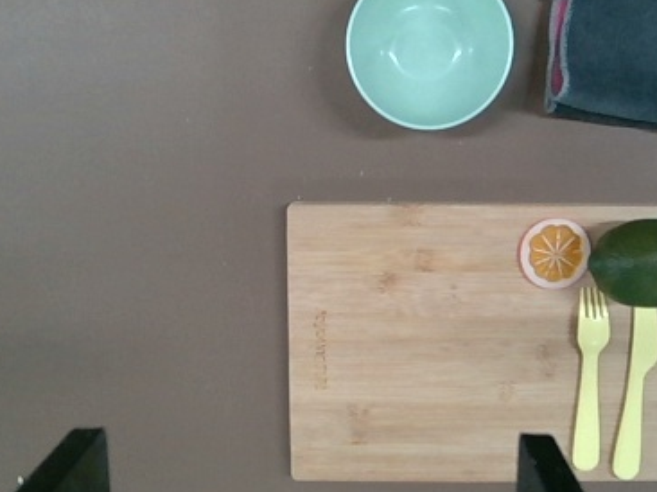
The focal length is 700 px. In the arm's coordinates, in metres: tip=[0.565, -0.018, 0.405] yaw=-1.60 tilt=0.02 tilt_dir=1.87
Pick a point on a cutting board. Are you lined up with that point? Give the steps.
Cutting board: at (487, 338)
Going straight down, the gripper lands at: (355, 211)
Error right in the picture ≈ 0.107 m
Error up in the picture ≈ -0.107 m
Picture right, in the arm's axes = (cos(yaw), sin(yaw)) = (cos(-1.60), sin(-1.60)) = (-0.029, -1.000)
Picture up, in the arm's axes = (-sin(yaw), cos(yaw)) = (1.000, -0.029)
Move = error right × picture right + error up × picture up = 0.107 × (-0.029, -1.000) + (-0.107) × (1.000, -0.029) = (-0.110, -0.104) m
New position = tip + move = (0.565, -0.018) + (-0.110, -0.104) = (0.455, -0.122) m
Distance to move = √((-0.110)² + (-0.104)²) = 0.151 m
Lined up (within 0.02 m)? 0.151 ≥ 0.02, so no
